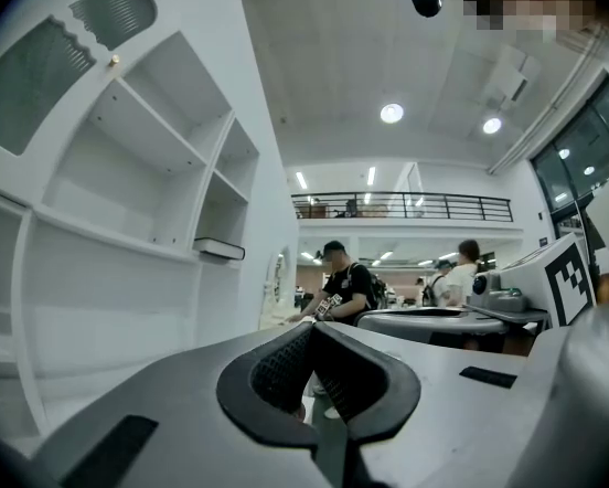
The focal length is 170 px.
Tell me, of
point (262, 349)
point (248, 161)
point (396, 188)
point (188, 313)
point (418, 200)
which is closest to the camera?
point (262, 349)

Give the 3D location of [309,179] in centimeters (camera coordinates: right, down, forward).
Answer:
(16.1, -214.8, 530.7)

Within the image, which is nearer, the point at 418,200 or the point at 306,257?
the point at 418,200

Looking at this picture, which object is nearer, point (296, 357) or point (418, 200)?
point (296, 357)

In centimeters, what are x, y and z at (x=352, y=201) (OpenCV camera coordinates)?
(130.8, -116.0, 435.9)

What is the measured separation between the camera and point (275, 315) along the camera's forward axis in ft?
4.892

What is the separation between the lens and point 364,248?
483.8 cm

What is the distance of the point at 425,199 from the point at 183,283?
4913 millimetres

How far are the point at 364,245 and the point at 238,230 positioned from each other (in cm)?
432.6

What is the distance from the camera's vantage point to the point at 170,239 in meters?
0.452

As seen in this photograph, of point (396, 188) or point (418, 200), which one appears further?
point (396, 188)

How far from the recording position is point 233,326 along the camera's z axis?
655 mm

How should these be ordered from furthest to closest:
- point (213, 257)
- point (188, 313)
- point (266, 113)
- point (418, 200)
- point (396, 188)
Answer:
point (396, 188)
point (418, 200)
point (266, 113)
point (188, 313)
point (213, 257)

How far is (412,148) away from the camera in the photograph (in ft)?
12.654

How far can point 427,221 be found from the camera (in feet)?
10.898

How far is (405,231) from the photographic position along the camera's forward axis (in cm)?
353.0

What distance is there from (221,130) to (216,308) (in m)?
0.752

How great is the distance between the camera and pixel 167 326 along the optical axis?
21.30 inches

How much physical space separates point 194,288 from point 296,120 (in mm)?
5155

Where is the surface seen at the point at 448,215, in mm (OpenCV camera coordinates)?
(3525, -678, 3289)

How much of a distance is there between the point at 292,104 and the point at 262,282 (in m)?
4.712

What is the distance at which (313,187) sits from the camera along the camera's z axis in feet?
17.620

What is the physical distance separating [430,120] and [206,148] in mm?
5638
